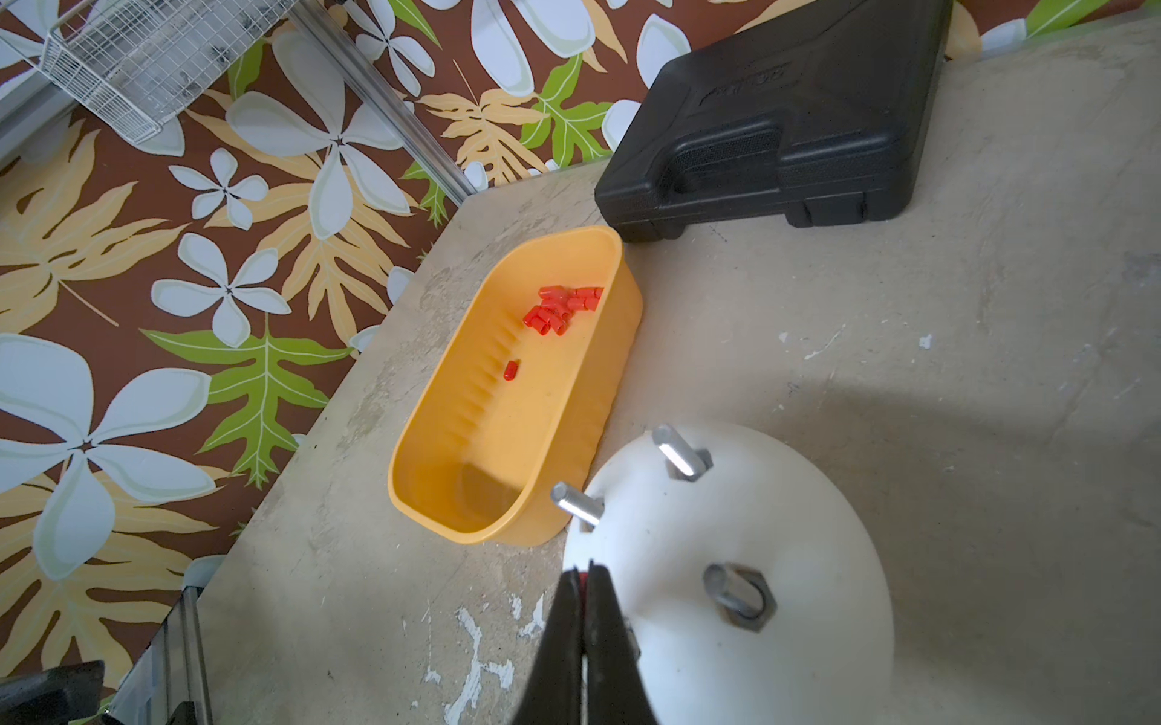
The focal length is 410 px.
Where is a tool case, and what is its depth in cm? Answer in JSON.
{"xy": [780, 122], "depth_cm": 27.7}
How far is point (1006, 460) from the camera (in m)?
0.180
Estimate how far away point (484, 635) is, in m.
0.281
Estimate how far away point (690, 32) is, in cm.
40.5
